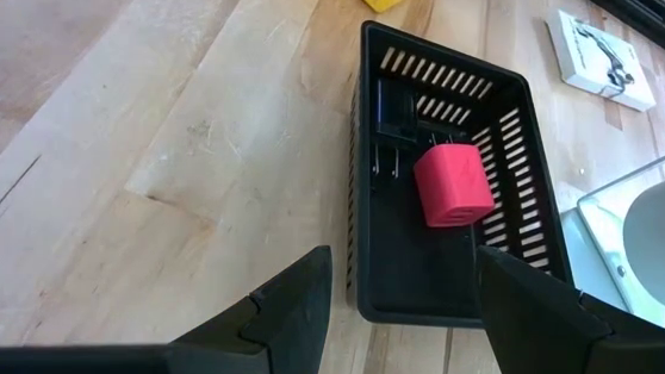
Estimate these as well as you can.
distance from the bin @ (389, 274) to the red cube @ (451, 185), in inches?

Looks like 2.3 in.

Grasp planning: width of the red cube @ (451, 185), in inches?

Around 1.5 in, I'd say.

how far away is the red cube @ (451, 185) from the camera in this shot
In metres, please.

About 0.211 m.

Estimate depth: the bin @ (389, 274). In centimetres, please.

That's 20.7 cm.

